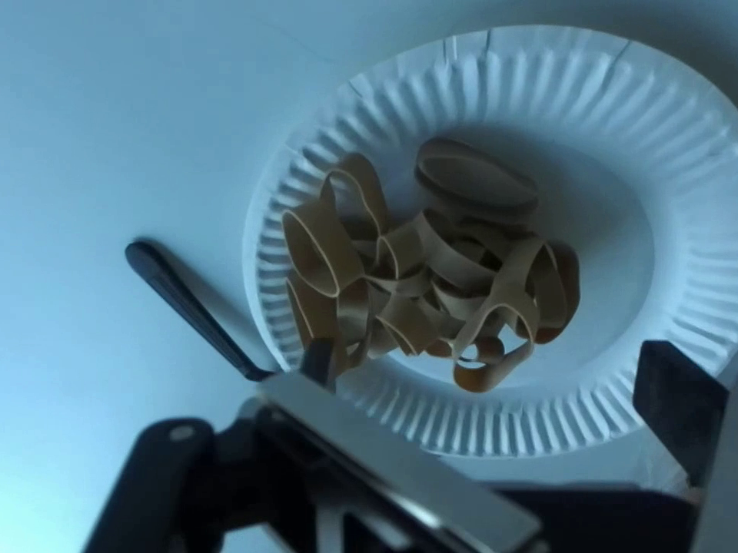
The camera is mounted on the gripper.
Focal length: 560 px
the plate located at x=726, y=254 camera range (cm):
22.5
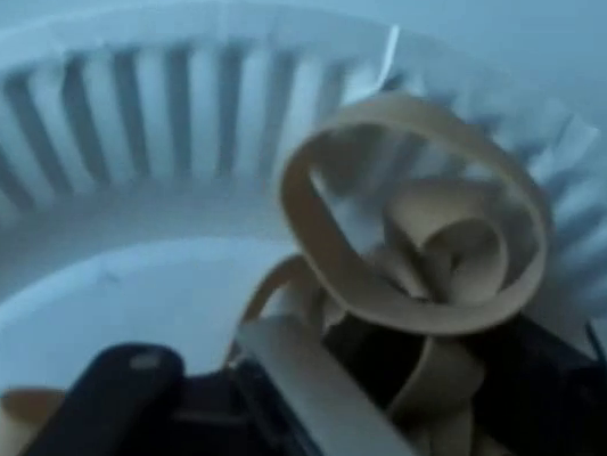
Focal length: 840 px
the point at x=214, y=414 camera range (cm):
10.9
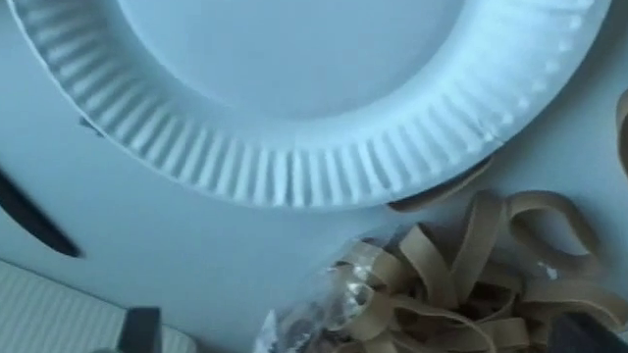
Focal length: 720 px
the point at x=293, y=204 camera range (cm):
34.2
